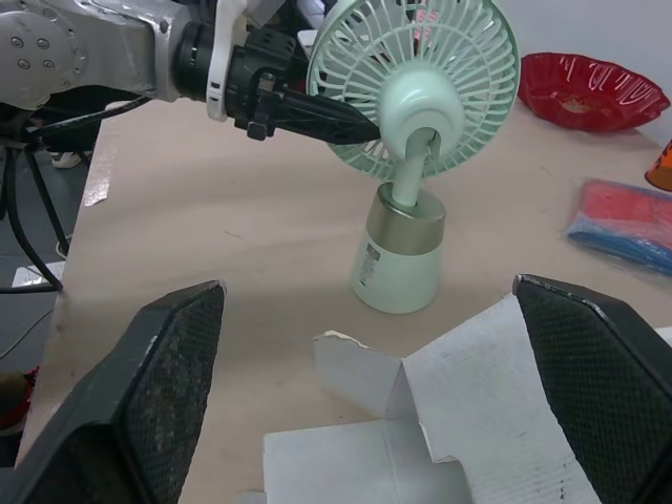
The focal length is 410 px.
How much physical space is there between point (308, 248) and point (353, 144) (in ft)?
0.462

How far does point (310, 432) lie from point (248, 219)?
0.736 feet

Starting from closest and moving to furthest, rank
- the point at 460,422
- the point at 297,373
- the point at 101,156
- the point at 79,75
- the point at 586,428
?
the point at 586,428, the point at 460,422, the point at 79,75, the point at 297,373, the point at 101,156

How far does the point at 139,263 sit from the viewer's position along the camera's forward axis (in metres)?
0.375

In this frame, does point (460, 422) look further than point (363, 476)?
No

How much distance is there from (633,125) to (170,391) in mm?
705

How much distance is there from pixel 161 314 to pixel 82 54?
9.14 inches

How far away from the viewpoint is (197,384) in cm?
8.1

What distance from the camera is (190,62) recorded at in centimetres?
25.2

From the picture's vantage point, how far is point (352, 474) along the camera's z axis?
0.853 ft

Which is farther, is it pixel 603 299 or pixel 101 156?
pixel 101 156

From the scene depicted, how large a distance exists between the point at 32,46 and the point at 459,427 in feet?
0.976

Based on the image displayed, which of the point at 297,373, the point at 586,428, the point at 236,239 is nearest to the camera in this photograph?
the point at 586,428

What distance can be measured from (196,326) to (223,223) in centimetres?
35.1

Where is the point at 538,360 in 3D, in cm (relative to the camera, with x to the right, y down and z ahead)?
(4.6, 2.4, 9.3)

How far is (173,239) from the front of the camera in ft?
1.305

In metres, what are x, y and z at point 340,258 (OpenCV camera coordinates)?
(0.004, 0.003, 0.395)

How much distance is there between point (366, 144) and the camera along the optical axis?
29.1cm

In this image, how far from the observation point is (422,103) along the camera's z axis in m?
0.247

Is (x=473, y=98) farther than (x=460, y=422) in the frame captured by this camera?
Yes

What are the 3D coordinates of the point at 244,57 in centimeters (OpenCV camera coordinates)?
(-5.7, -12.1, 25.1)

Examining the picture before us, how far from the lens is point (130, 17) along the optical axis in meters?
0.234

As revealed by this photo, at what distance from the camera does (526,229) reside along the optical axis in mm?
441
